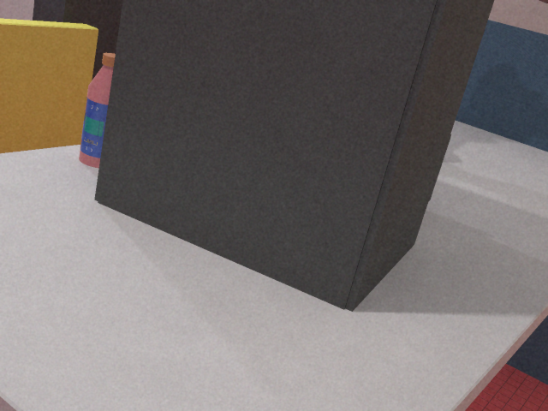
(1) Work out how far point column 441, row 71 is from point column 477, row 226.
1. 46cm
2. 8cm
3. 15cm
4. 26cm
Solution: 1
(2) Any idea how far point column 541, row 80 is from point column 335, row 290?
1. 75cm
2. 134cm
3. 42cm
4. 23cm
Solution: 2
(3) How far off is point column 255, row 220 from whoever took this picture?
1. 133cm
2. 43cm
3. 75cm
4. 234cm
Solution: 3
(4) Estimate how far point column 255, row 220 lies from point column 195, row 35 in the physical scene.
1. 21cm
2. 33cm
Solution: 1
